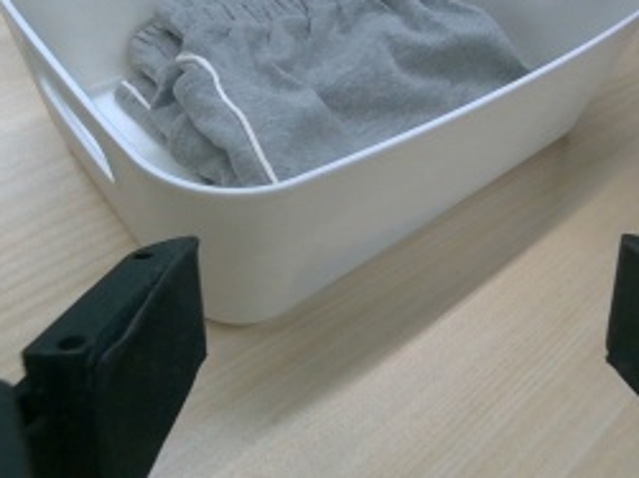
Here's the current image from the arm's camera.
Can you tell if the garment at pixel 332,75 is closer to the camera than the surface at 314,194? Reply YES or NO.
NO
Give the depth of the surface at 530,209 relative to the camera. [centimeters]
28.9
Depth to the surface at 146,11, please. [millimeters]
307
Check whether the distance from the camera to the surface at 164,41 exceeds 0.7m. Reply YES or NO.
NO
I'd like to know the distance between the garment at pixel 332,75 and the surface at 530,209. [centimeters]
12.8
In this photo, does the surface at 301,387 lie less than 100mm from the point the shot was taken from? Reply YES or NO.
NO
